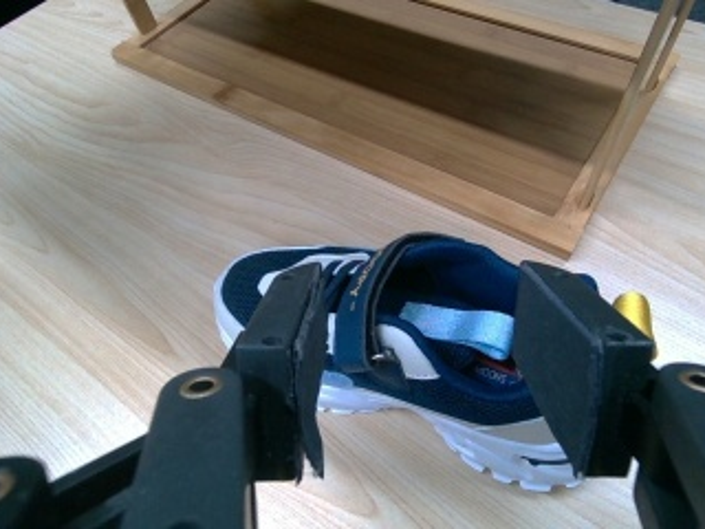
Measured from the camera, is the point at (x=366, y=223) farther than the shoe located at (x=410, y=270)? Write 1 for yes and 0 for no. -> 1
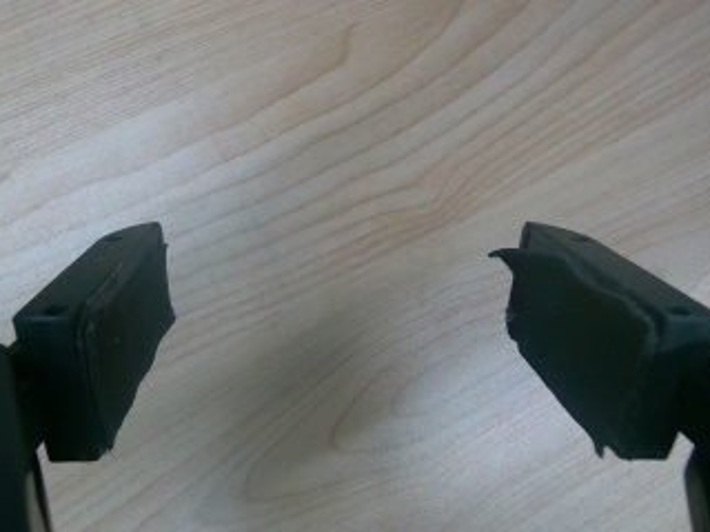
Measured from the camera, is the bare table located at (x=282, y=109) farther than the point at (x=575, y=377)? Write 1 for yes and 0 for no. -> 1
